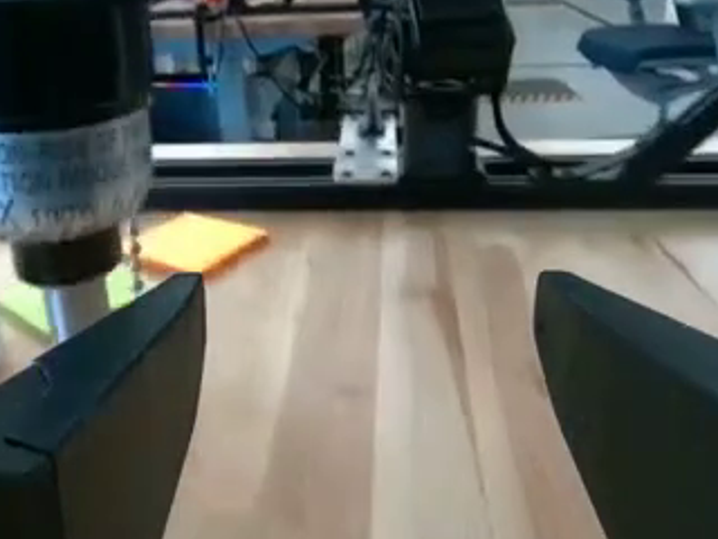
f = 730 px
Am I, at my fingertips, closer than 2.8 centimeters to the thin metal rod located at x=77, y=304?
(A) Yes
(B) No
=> B
